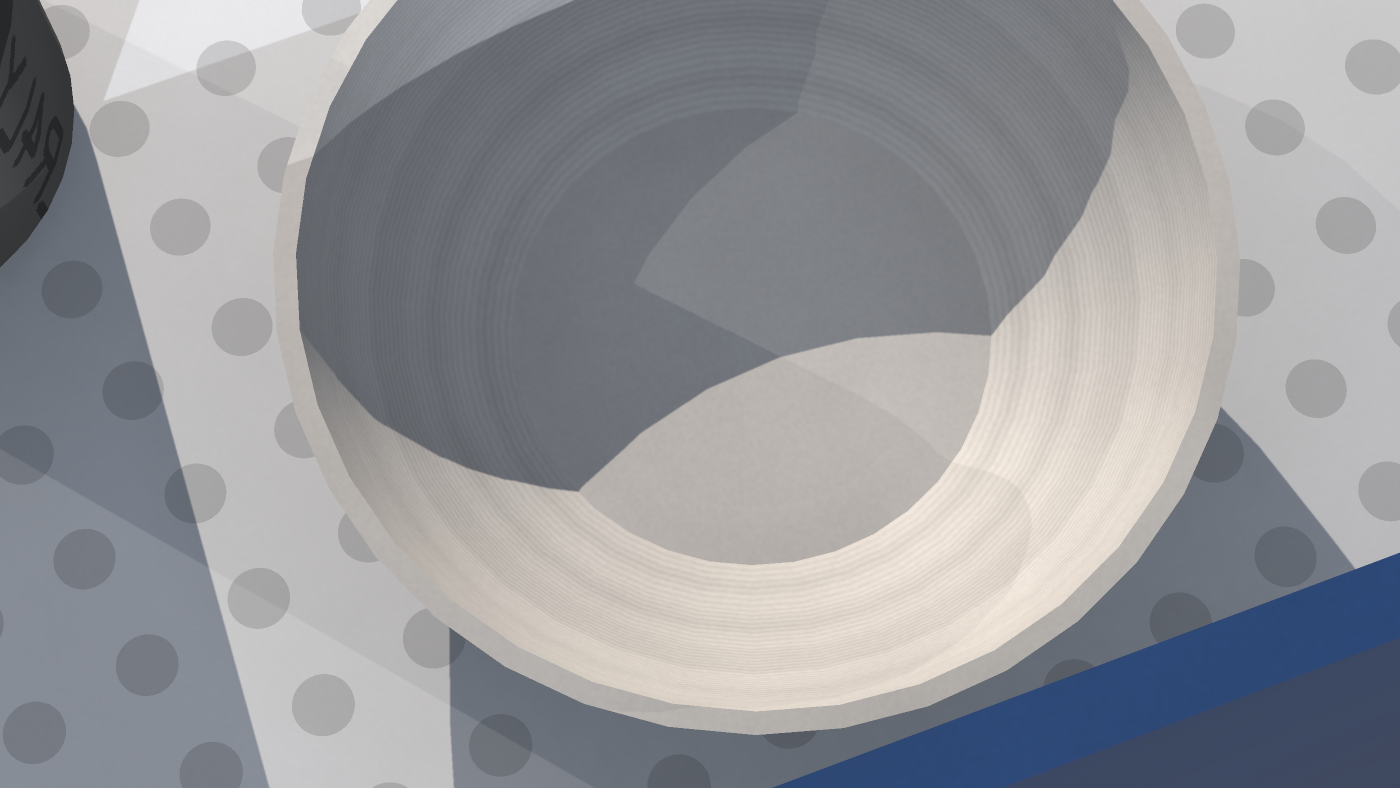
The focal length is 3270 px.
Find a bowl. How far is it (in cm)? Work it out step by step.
Pixel: (757, 333)
Opposite edges: (285, 367), (1229, 367)
Apparent span = 1229 - 285 = 944 px
Physical span ~ 12.3 cm
Distance = focal length * physical span / apparent span = 3270 * 12.3 / 944 = 42.6 cm
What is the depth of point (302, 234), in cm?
43.0
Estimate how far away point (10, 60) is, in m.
0.427
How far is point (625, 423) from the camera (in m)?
0.457
